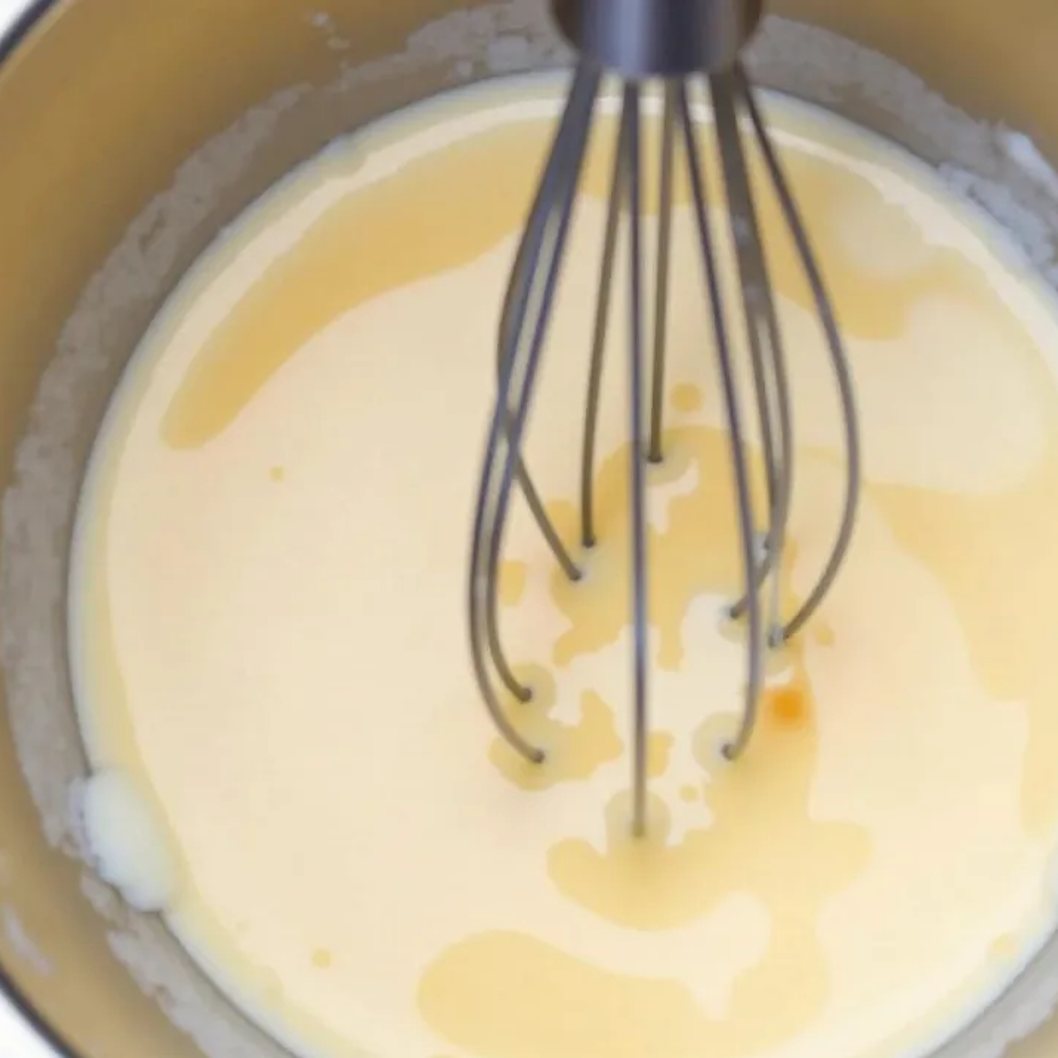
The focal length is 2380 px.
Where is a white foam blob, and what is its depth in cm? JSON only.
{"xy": [127, 841], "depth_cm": 36.1}
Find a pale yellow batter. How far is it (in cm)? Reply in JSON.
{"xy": [391, 727], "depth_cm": 36.3}
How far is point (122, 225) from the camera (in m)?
0.370
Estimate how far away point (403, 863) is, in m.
0.357
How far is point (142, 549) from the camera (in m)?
0.375
